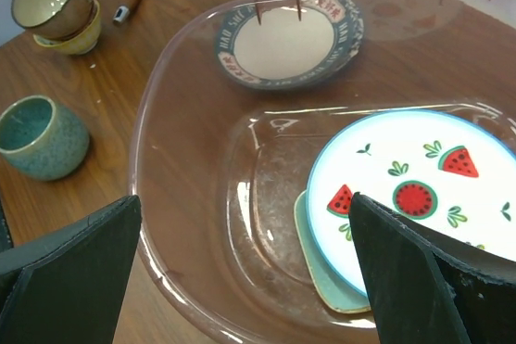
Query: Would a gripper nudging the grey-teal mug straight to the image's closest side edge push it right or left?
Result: Left
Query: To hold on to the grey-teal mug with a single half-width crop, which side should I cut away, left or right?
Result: Right
